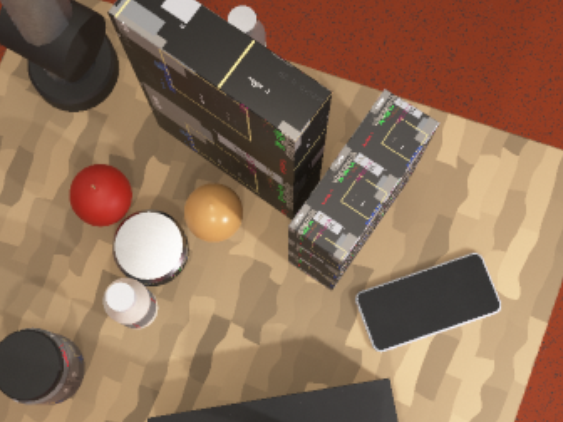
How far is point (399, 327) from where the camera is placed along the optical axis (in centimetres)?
98.6

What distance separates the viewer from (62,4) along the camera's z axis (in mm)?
878

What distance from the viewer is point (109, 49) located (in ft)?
3.388

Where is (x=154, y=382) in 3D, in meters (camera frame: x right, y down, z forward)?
(-0.143, 0.195, 0.982)

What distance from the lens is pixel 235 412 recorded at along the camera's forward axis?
91.2cm

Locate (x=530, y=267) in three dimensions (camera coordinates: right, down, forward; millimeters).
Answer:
(275, 64, 1009)

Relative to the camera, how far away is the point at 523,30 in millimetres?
2072

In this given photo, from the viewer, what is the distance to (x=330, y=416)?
0.911 metres

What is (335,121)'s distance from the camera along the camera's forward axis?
41.24 inches

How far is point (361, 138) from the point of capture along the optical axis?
0.830 meters

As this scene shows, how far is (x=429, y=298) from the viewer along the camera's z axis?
993 millimetres

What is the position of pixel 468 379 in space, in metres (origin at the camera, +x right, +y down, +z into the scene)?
(0.204, 0.186, 0.982)
